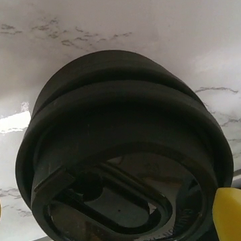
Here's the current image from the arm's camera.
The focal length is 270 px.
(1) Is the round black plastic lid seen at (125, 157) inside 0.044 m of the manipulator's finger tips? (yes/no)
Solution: Yes.
